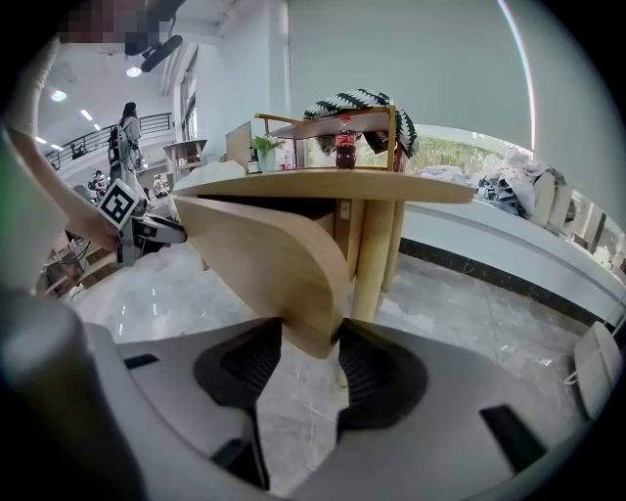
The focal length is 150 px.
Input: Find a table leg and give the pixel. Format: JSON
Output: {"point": [372, 259]}
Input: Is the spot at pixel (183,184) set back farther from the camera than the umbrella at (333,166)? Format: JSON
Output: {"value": null}
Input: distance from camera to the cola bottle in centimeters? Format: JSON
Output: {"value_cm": 37.0}
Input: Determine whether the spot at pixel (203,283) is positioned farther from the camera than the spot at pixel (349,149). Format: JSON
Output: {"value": true}
